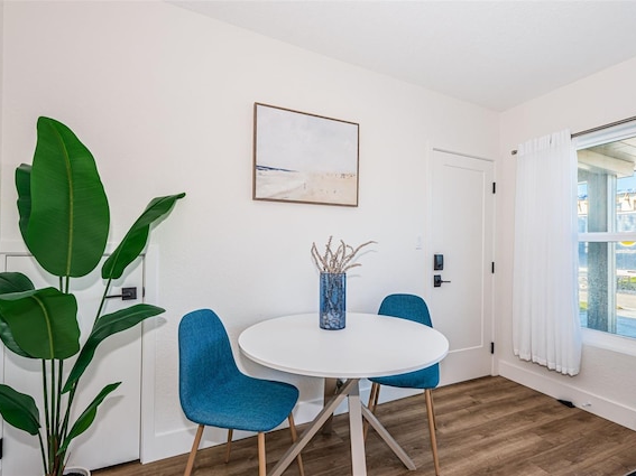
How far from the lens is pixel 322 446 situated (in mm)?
2105

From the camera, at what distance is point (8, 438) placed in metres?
1.75

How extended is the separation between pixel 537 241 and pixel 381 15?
225 centimetres

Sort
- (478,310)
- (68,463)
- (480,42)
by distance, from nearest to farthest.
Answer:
(68,463) → (480,42) → (478,310)

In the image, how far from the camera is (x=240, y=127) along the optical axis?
2.25 meters

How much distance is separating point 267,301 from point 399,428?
4.18ft

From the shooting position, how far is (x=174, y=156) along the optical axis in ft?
6.78

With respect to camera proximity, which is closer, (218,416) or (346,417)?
(218,416)

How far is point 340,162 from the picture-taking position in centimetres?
255

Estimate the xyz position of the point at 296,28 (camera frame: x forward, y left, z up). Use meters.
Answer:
(2.22, 0.14, 1.38)

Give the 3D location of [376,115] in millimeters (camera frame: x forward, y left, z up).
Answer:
(2751, -478, 998)

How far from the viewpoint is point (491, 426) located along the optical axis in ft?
7.76

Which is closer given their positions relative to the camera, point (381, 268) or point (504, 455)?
point (504, 455)

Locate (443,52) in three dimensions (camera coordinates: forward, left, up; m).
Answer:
(2.42, -0.91, 1.34)

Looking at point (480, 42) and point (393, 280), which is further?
point (393, 280)

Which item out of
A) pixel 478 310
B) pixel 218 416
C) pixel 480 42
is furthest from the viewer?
pixel 478 310

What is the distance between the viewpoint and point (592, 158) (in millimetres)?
2759

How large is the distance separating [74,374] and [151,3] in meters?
2.04

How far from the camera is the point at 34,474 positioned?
5.82ft

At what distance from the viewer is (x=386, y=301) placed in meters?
2.53

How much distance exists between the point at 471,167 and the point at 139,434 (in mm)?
3355

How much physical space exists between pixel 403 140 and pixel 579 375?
94.9 inches

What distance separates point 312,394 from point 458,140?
257 cm
